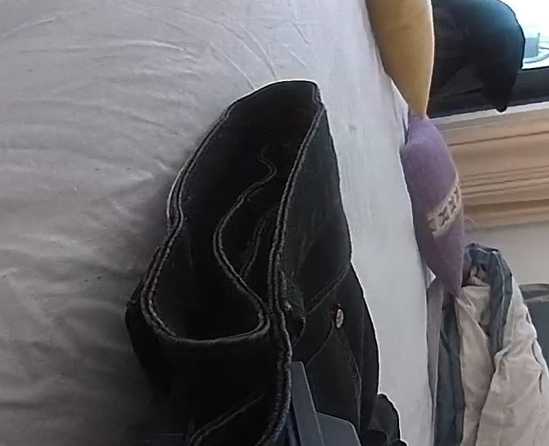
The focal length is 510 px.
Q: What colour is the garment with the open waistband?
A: Black
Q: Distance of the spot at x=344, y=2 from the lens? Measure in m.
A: 0.72 meters
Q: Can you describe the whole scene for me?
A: The view is turned on its side and shows a dark garment with an open waistband and visible stitching, lying on a pale, wrinkled sheet. A yellow pillow and a purple cushion sit along the far side, near some bunched-up bedding. Part of a dark gripper reaches in from the bottom edge, next to the garment.
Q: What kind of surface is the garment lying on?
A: A pale, wrinkled sheet, apparently on a bed
